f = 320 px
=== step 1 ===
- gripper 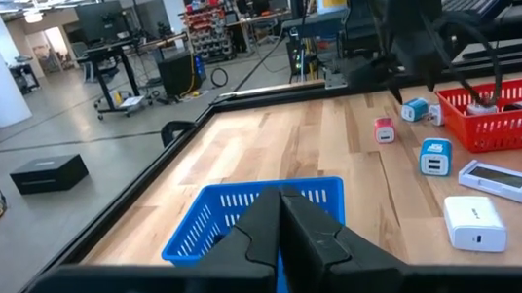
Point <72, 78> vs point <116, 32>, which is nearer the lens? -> point <116, 32>
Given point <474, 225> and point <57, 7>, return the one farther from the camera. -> point <57, 7>
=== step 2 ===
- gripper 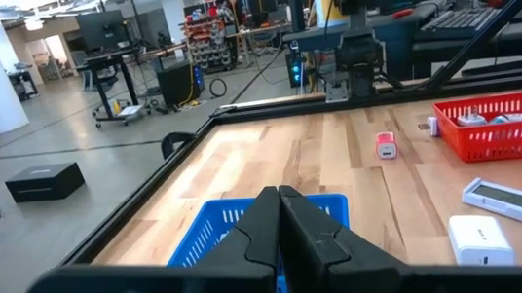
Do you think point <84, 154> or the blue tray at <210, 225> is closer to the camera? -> the blue tray at <210, 225>
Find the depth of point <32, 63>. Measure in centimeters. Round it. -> 481 centimeters
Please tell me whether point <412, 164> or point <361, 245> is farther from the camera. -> point <412, 164>
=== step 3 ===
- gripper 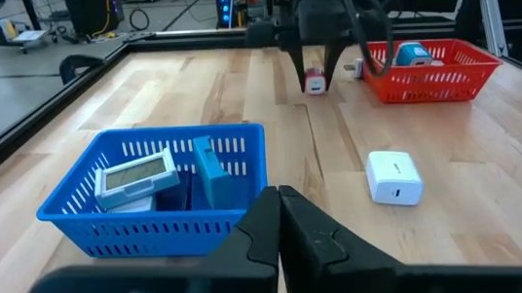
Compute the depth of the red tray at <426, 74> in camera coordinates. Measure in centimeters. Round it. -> 41 centimeters
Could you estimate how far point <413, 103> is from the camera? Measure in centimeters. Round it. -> 44 centimeters
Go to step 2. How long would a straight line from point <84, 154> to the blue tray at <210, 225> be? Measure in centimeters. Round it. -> 357 centimeters
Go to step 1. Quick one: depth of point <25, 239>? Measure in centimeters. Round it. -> 196 centimeters
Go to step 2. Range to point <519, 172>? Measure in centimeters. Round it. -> 39 centimeters
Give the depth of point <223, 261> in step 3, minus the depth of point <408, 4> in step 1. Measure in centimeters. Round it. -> -30 centimeters
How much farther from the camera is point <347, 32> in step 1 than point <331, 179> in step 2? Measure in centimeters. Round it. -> 19 centimeters
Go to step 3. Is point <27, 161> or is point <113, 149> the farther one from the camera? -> point <27, 161>
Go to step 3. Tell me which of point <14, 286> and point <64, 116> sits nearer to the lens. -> point <14, 286>
